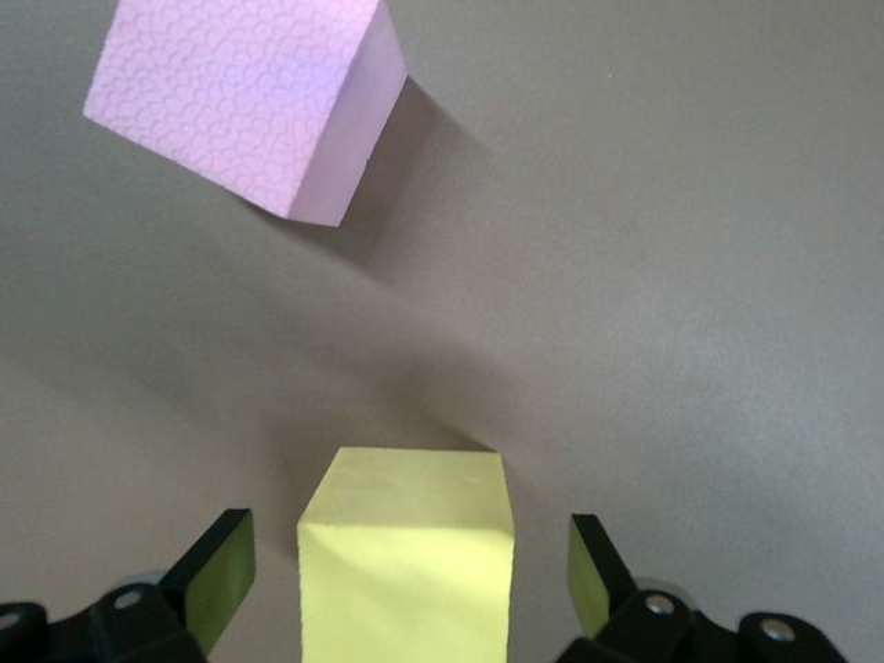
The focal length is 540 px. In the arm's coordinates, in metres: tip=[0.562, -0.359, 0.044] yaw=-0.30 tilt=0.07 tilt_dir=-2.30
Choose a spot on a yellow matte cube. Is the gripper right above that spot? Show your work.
Yellow matte cube: pixel (406, 558)
Going straight down, the gripper lands at: (412, 539)
Offset right in the image: about -0.001 m
Offset up in the image: about 0.000 m
Image right, in the arm's axes = (cos(yaw), sin(yaw)) = (cos(-0.30), sin(-0.30)) = (0.955, -0.296)
Image up, in the arm's axes = (-sin(yaw), cos(yaw)) = (0.296, 0.955)
Move = offset right * image right + offset up * image up = -0.001 * (0.955, -0.296) + 0.000 * (0.296, 0.955) = (-0.001, 0.000) m
Target = tip + move = (0.562, -0.359) + (-0.001, 0.000) = (0.561, -0.359) m
Length of the move = sqrt((-0.001)^2 + 0.000^2) = 0.001 m
Lined up (within 0.02 m)? 0.001 < 0.02, so yes
